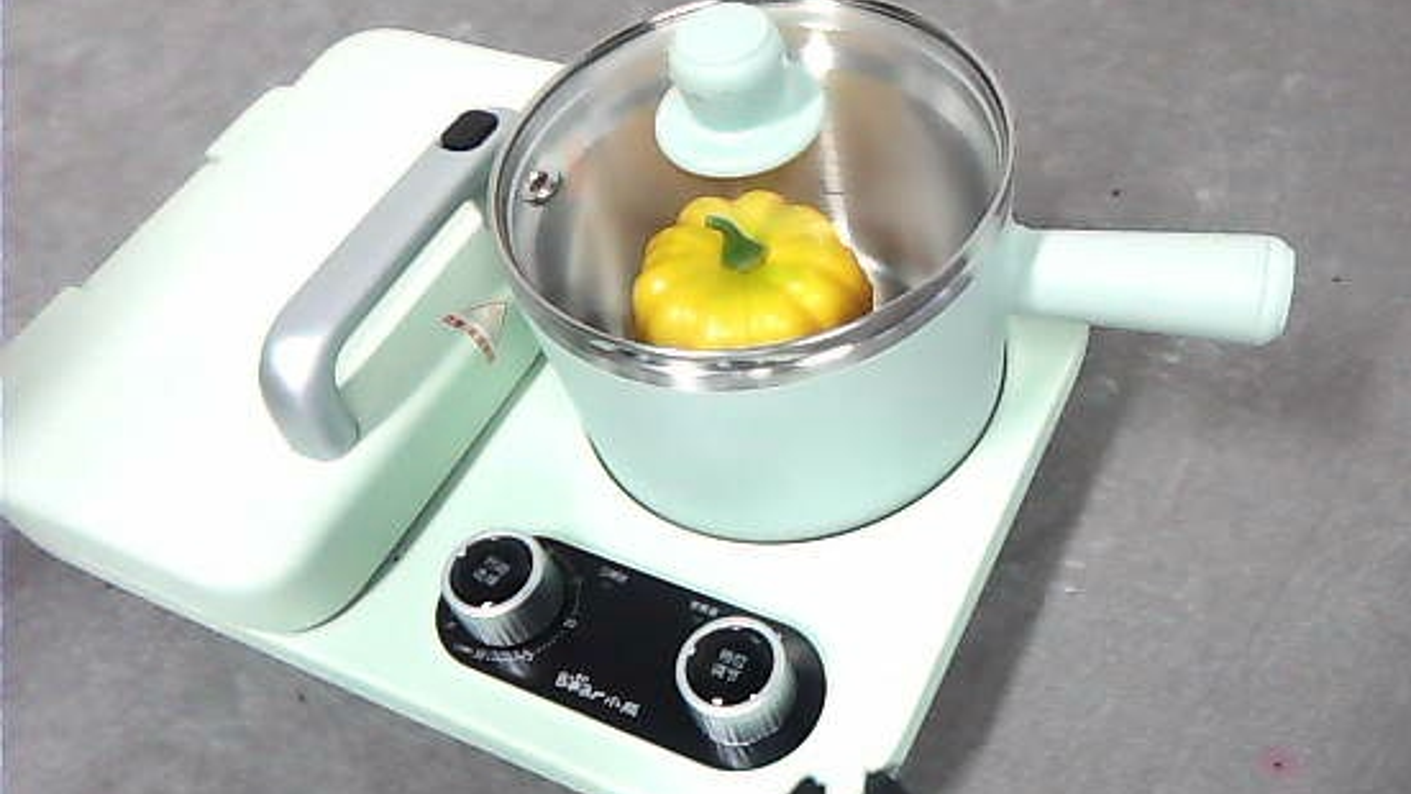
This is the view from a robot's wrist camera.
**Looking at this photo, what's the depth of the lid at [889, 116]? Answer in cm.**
Its depth is about 37.2 centimetres.

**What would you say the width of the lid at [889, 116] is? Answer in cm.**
About 10.2 centimetres across.

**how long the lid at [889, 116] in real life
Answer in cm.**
Best guess, 15.3 centimetres.

